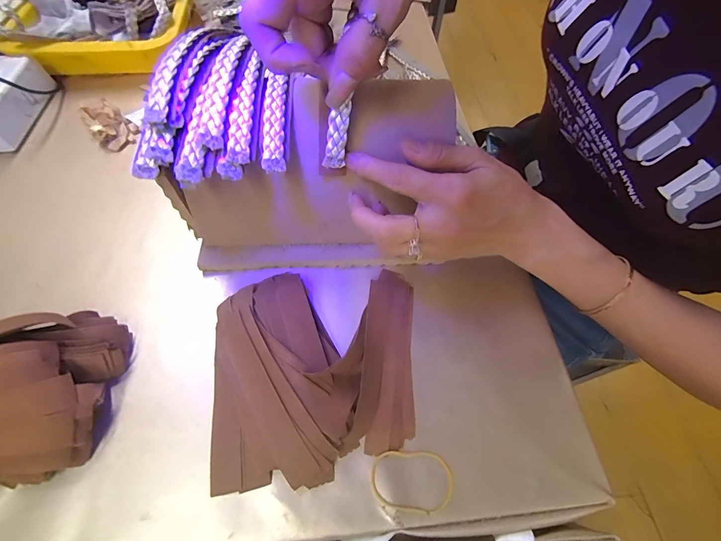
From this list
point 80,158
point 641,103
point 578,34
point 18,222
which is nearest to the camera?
point 641,103

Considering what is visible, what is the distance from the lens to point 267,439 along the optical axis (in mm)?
210

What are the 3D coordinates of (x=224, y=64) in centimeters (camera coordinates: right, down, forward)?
(-8.4, -12.6, 20.7)

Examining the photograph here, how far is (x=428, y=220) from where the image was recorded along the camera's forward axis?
0.212 metres

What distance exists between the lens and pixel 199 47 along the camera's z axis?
21.5cm

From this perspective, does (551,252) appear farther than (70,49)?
No

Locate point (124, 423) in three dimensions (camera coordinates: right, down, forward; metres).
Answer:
(-0.155, 0.100, 0.220)

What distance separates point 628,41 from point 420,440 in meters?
0.271

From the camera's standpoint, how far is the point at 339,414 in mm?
213

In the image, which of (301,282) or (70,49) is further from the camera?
(70,49)

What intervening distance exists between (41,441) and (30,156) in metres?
0.307

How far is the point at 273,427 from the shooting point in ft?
0.692

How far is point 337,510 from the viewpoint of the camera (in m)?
0.203

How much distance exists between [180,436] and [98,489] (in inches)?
1.96

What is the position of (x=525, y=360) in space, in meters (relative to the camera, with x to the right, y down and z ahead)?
(0.126, 0.068, 0.256)

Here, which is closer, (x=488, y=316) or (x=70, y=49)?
(x=488, y=316)

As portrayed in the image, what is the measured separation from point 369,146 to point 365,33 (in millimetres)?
66

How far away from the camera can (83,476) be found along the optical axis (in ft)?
0.671

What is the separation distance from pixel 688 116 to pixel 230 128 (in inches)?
9.95

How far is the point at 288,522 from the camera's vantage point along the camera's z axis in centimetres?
19.8

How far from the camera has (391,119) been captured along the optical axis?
224 mm

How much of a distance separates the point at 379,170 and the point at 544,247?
129mm

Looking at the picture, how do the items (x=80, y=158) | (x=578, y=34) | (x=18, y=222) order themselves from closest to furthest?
(x=578, y=34)
(x=18, y=222)
(x=80, y=158)
